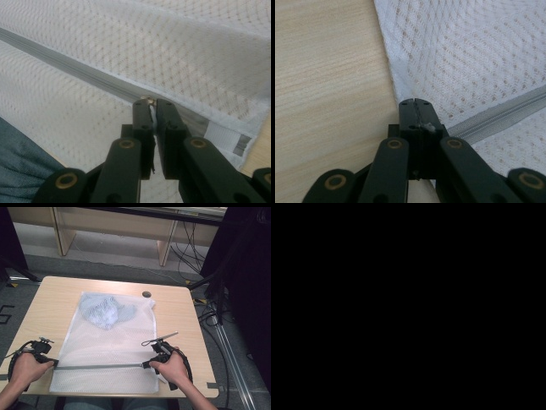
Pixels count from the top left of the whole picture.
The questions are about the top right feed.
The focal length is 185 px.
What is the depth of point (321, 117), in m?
0.112
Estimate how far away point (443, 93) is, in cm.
12.7
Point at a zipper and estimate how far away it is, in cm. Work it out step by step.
Location: (516, 111)
Edge pixels: (512, 98), (521, 119)
Span in pixels = sqrt((521 - 512)**2 + (119 - 98)**2) = 23 px
True span ~ 1.9 cm
Distance = focal length * true span / span in pixels = 185 * 1.9 / 23 = 15.3 cm
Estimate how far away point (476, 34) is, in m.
0.142
